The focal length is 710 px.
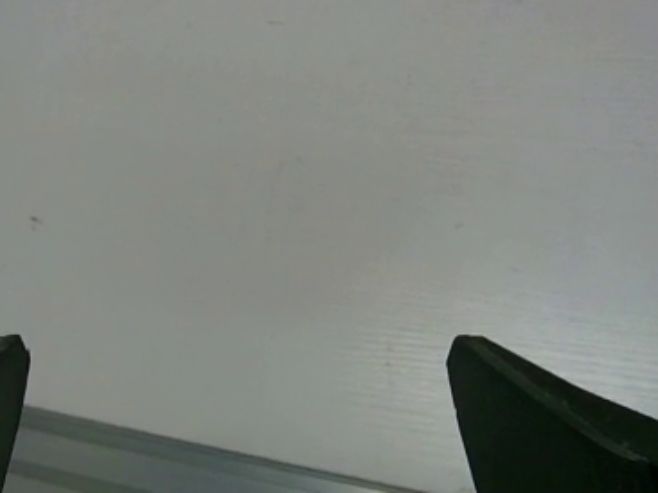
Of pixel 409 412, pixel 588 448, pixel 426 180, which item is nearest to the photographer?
pixel 588 448

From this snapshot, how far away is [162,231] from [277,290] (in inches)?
3.26

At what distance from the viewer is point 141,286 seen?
16.66 inches

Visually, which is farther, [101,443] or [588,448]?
[101,443]

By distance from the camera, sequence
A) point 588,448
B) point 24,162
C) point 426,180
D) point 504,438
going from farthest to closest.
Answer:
point 24,162, point 426,180, point 504,438, point 588,448

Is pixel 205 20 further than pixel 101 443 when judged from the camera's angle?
Yes

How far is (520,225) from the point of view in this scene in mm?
407

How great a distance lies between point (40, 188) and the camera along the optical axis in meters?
0.449

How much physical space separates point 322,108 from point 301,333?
13.9 cm

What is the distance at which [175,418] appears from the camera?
0.400m

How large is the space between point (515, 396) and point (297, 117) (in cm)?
34.3

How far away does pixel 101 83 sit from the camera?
18.28 inches

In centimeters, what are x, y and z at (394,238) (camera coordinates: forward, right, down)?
(41.3, 3.6, -0.5)

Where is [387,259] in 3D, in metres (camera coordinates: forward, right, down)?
(0.410, 0.032, 0.008)

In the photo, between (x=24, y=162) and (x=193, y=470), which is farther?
(x=24, y=162)

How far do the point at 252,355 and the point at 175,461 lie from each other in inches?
2.92

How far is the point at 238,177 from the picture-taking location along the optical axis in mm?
434

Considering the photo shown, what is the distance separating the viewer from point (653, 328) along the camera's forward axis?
1.264 feet

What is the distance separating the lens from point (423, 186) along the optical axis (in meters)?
0.419

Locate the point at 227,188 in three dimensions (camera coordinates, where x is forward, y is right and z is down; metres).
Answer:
(0.433, -0.063, -0.036)

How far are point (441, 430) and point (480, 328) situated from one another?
2.32 inches

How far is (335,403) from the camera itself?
393mm

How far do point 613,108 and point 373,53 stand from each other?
14.2cm
